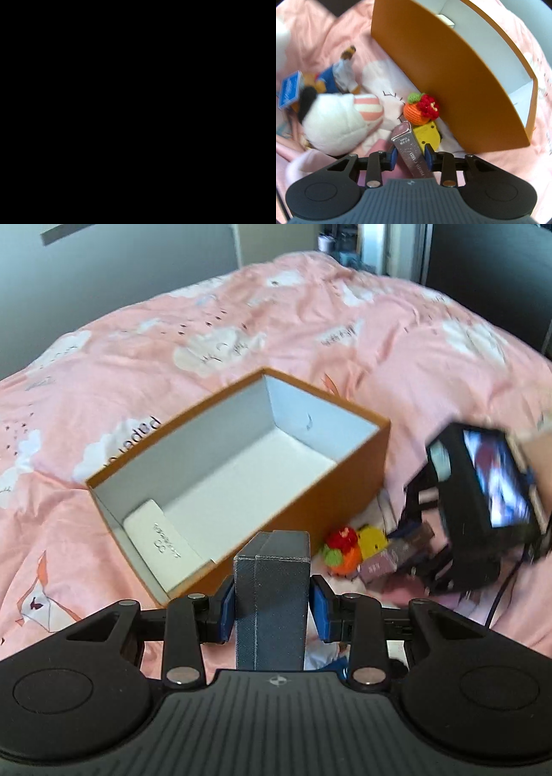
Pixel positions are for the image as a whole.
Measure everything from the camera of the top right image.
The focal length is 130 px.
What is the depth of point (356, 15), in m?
0.206
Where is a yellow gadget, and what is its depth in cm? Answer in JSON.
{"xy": [427, 136], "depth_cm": 19.7}
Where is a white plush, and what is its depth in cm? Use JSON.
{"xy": [334, 120], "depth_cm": 12.3}
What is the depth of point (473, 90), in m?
0.126
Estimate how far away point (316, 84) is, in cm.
13.2
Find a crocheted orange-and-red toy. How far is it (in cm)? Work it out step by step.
Position in the image: (422, 110)
Edge pixels: (403, 108), (438, 109)
Span in pixels = sqrt((438 - 403)^2 + (109 - 108)^2) = 35 px
Actual span ≈ 5.0 cm
Distance from the camera = focal length * actual span / span in pixels = 130 * 5.0 / 35 = 18.6 cm
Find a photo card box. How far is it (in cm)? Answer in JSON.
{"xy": [409, 148], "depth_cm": 11.9}
